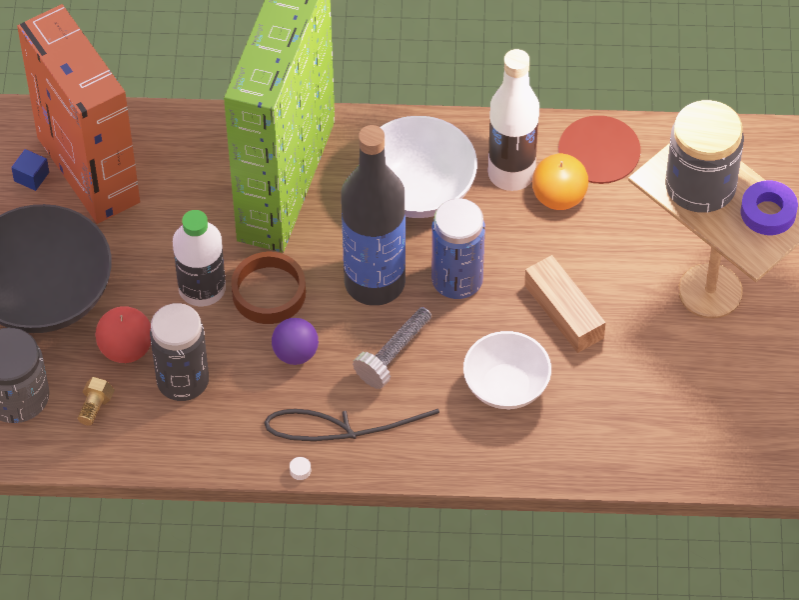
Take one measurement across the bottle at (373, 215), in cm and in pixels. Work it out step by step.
Real span ~ 7.5 cm
Edge pixels: (342, 215), (404, 215)
Span in pixels = 404 - 342 = 62 px
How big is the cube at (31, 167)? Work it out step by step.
Real span ~ 4.3 cm
Edge pixels: (23, 185), (37, 154)
Span in pixels = sqrt((37 - 23)**2 + (185 - 154)**2) = 34 px
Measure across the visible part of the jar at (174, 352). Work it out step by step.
Real span ~ 6.1 cm
Edge pixels: (153, 355), (205, 348)
Span in pixels = sqrt((205 - 153)**2 + (355 - 348)**2) = 52 px
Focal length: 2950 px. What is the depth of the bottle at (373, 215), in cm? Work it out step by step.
Distance = focal length * real span / span in pixels = 2950 * 7.5 / 62 = 356.9 cm
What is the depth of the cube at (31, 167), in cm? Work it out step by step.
Distance = focal length * real span / span in pixels = 2950 * 4.3 / 34 = 373.1 cm
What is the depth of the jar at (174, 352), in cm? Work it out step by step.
Distance = focal length * real span / span in pixels = 2950 * 6.1 / 52 = 346.1 cm
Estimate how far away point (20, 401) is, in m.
3.500
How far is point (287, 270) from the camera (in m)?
3.658
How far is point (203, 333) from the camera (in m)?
3.482
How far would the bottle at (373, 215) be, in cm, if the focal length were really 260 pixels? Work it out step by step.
Distance = focal length * real span / span in pixels = 260 * 7.5 / 62 = 31.5 cm
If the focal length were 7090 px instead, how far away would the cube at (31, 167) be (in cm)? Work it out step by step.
Distance = focal length * real span / span in pixels = 7090 * 4.3 / 34 = 896.7 cm
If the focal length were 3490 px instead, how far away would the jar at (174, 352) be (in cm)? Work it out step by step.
Distance = focal length * real span / span in pixels = 3490 * 6.1 / 52 = 409.4 cm
